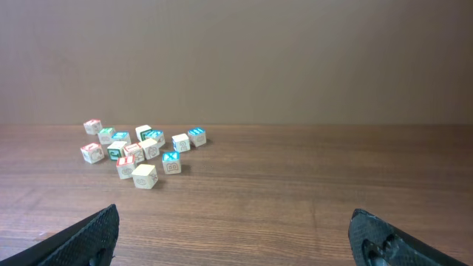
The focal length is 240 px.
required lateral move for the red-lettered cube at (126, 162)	Left
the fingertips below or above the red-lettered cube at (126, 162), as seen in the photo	Below
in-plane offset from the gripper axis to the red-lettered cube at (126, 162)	20 centimeters to the left, 16 centimeters down
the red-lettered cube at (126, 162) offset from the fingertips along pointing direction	30 centimeters
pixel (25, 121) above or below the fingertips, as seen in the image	Above
